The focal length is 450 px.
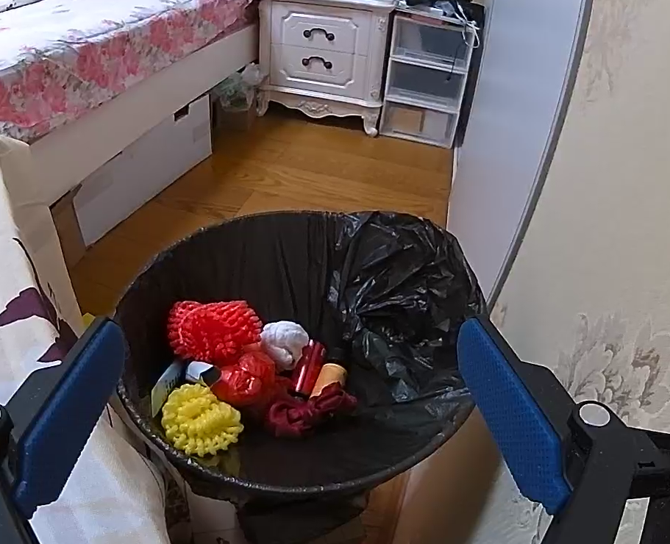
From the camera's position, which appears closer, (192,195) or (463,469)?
(463,469)

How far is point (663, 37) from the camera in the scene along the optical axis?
16.7 centimetres

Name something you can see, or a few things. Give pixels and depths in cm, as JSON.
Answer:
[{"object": "bin", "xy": [290, 469], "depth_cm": 26.2}, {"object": "trash", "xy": [246, 373], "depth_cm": 32.8}]

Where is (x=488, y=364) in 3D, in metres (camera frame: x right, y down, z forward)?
(0.036, 0.022, 0.100)

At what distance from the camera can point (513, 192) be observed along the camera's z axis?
0.519m

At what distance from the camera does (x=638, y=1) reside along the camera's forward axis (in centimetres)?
19.2

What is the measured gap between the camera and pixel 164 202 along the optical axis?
1.318 m

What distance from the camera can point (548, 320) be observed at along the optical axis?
0.303 metres

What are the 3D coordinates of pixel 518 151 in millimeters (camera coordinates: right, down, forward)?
(236, -144, 528)

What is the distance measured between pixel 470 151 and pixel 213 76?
89.8 cm

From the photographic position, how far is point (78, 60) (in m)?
0.796

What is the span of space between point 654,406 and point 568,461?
0.380ft

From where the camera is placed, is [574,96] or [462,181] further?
[462,181]

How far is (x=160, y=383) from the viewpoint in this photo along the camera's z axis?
31.7 cm

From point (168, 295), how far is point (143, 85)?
0.946 meters

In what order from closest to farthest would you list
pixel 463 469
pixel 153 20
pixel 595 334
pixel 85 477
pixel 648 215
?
pixel 85 477 < pixel 648 215 < pixel 595 334 < pixel 463 469 < pixel 153 20

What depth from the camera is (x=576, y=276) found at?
26.8cm

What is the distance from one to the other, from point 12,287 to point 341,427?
0.800ft
